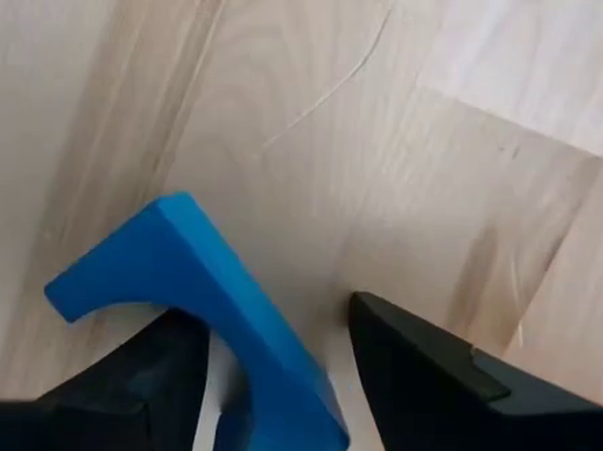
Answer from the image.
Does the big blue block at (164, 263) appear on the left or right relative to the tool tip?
left
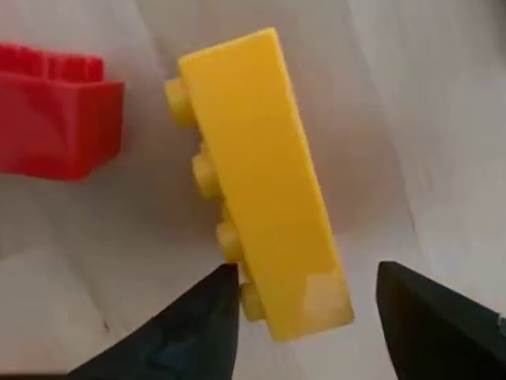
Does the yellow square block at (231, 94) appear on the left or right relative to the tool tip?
left
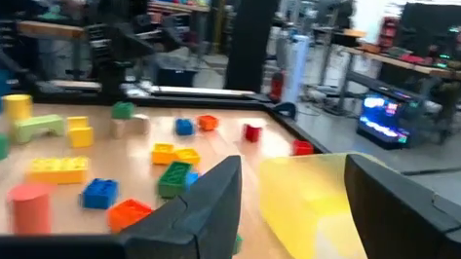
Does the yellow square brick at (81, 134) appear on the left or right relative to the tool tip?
left
